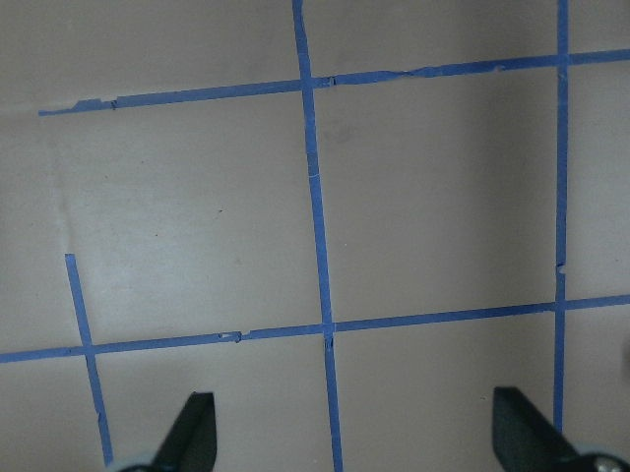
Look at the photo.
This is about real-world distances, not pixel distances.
distance pixel (256, 109) to pixel (29, 328):
32.2 centimetres
straight-line distance pixel (149, 364) to pixel (172, 352):
2.9 centimetres
distance from pixel (224, 167) to pixel (496, 348):
33.3 centimetres
